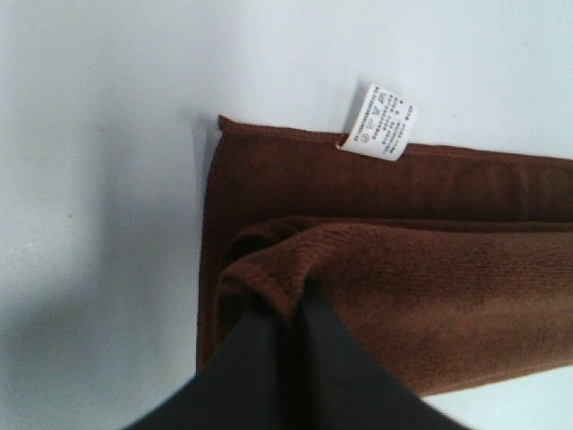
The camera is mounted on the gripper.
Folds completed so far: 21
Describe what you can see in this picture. A brown cloth with a small white printed label on its edge lies partly folded on a pale, smooth surface, with a dark, blurry area near the bottom.
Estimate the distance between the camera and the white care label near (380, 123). 18.0 centimetres
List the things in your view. A folded brown cloth and the white label attached to it, on a pale surface.
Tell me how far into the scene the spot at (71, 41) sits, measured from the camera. 15.3 centimetres
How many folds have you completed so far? 21 folds
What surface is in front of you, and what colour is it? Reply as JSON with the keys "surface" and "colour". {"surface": "smooth, plain flat surface", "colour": "white or pale grey"}
